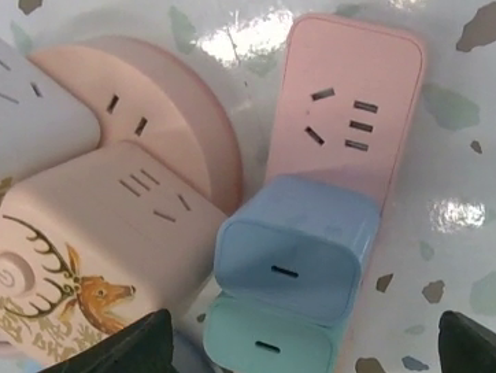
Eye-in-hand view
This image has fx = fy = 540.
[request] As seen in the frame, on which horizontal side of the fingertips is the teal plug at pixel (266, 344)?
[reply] left
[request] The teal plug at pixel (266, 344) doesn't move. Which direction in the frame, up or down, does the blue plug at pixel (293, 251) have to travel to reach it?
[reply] down
